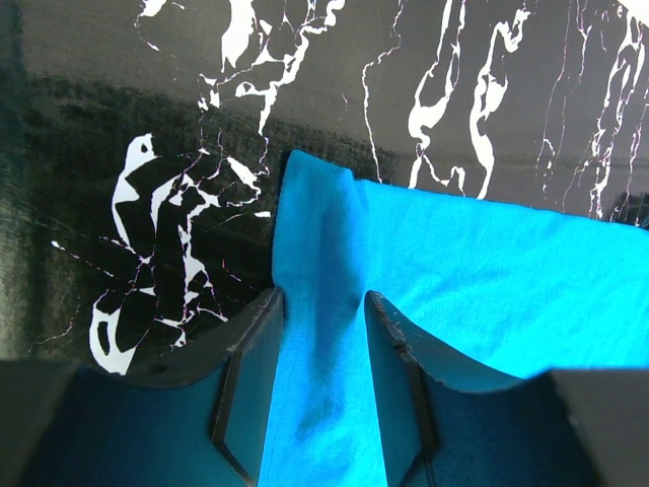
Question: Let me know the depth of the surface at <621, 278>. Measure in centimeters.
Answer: 31.9 centimeters

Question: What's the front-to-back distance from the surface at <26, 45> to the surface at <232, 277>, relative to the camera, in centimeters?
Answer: 4.4 centimeters

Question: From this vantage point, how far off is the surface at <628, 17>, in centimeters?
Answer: 24.5 centimeters

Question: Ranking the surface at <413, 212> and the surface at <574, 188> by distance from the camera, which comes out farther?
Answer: the surface at <574, 188>

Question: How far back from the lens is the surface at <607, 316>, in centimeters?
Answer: 32.4 centimeters

